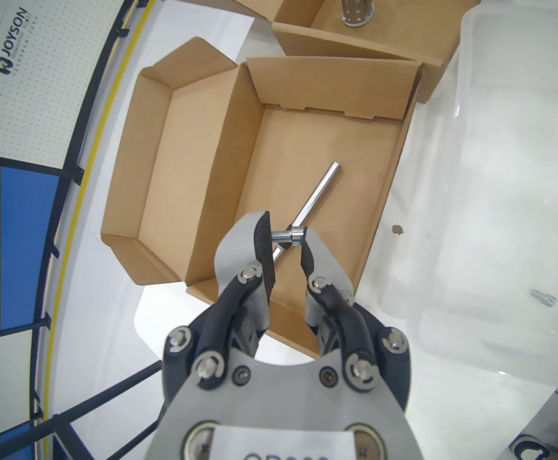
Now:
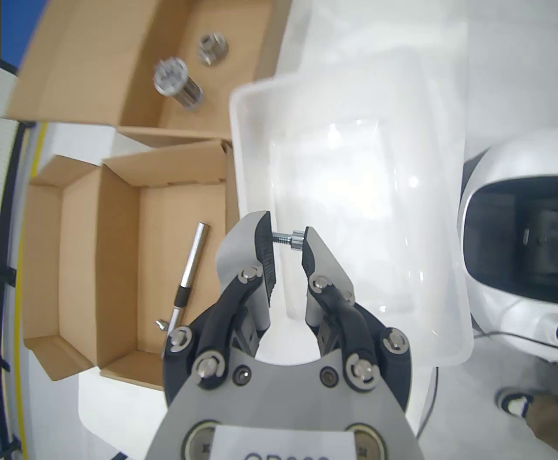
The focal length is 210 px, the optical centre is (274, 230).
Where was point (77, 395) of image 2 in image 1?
[140, 303]
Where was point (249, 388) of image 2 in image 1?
on the gripper
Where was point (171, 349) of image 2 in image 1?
on the gripper
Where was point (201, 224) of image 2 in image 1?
[336, 165]
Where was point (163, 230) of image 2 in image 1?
[280, 161]
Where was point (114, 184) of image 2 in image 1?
[246, 92]
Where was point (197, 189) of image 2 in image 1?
[337, 123]
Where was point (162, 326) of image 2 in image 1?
hidden
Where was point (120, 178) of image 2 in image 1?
[252, 88]
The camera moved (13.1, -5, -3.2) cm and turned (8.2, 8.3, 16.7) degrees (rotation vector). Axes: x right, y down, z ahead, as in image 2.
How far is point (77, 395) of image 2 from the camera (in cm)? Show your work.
In image 1: (140, 303)
Lens distortion: too large to triangulate
Estimated depth ≈ 37.5 cm
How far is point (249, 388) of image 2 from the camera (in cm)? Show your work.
In image 1: it moves with the camera, so can't triangulate
Estimated depth ≈ 5.8 cm
